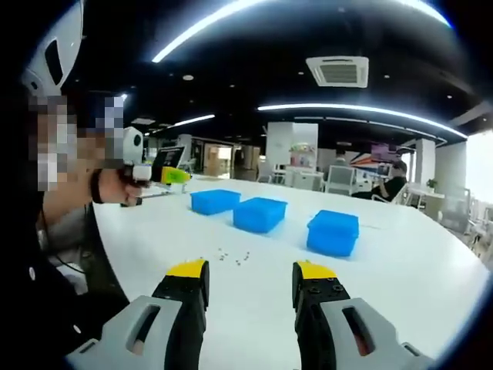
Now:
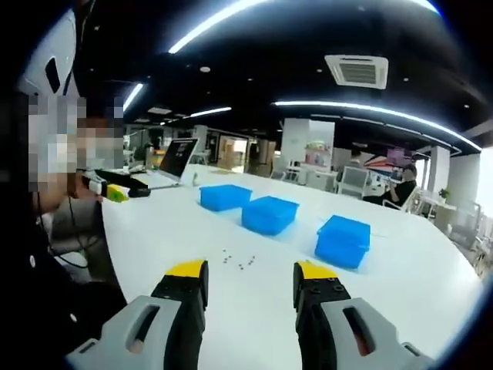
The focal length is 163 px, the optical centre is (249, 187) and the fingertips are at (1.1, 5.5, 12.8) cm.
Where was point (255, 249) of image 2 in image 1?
[248, 246]
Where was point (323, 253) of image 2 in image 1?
[315, 244]
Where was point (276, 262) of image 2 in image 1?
[271, 257]
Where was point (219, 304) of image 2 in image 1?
[218, 301]
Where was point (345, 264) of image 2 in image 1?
[336, 253]
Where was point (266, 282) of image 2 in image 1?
[262, 275]
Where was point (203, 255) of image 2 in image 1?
[200, 255]
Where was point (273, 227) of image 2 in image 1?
[264, 225]
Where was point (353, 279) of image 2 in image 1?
[346, 266]
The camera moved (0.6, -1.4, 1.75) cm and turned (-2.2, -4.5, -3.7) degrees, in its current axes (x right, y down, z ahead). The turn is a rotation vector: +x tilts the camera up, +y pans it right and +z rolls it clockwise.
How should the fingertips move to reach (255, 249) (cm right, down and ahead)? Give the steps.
Match in image 1: (248, 246)
Lens distortion: small
With the camera's turn undone = (248, 246) rotated by (2.2, 4.5, 3.7) degrees = (257, 239)
Shift in y = 239 − 249 = -10 px
Pixels from centre = 239 − 187 = 52 px
Depth = (focal length × move down − pixels from centre × move ahead) ÷ shift = (163 × (-1.4) − 52 × 1.75) ÷ (-10) = (-228.2 − 91) ÷ (-10) = -319.2 ÷ (-10) = 31.9 cm
Right of the camera ≈ 1.2 cm
Down from the camera ≈ 12.7 cm
From the fingertips = (right, down, depth) − fingertips = (1.2, 12.7, 31.9) − (1.1, 5.5, 12.8) = (0.1, 7.2, 19.1) cm
Between the fingers? no
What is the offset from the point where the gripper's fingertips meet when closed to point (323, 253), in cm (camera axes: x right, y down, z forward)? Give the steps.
Match in image 1: (315, 244)
Lens distortion: too large to triangulate
Estimated depth ≈ 30.1 cm
Right of the camera ≈ 15.8 cm
Down from the camera ≈ 14.0 cm
From the fingertips = (right, down, depth) − fingertips = (15.8, 14.0, 30.1) − (1.1, 5.5, 12.8) = (14.7, 8.5, 17.3) cm
Between the fingers? no
